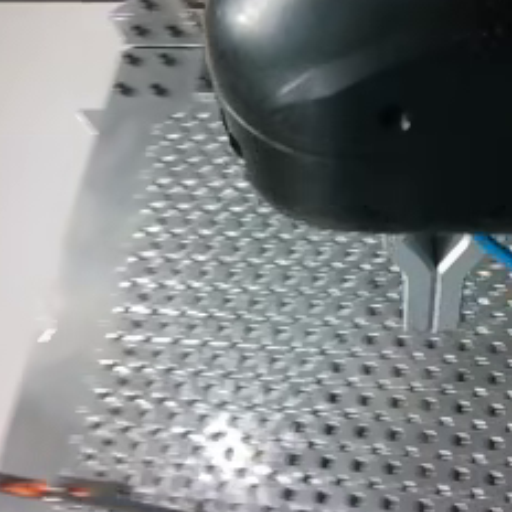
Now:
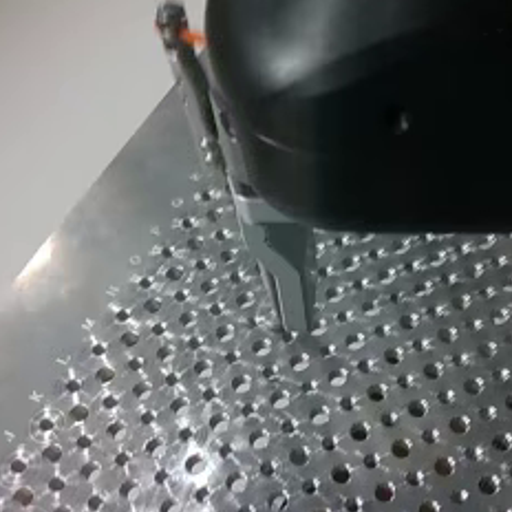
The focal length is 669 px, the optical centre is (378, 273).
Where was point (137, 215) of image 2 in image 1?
[43, 462]
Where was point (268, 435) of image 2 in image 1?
out of view
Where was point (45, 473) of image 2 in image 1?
out of view
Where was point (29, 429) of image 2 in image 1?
out of view
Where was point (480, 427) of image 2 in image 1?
out of view
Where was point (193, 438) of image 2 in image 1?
out of view
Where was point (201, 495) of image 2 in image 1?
out of view
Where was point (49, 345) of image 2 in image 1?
out of view
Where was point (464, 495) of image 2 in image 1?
out of view
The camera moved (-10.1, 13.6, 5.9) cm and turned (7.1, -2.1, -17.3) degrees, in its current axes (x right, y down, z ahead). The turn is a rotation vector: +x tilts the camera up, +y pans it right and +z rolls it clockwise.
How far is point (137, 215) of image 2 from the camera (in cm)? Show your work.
In image 1: (43, 462)
Lens distortion: small
Without the rotation = (43, 462) rotated by (-7.1, 2.1, 17.3) degrees = (8, 441)
Disparity in y = 441 − 215 = 226 px
Pixels from centre = 441 − 273 = 168 px
Depth = (focal length × move down − pixels from centre × move ahead) / disparity = (669 × 13.6 − 168 × 5.9) / 226 = (9098.4 − 991.2) / 226 = 8107.2 / 226 = 35.9 cm
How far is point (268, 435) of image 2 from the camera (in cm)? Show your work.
In image 1: out of view, so can't triangulate
Depth by eye ≈ 30.0 cm
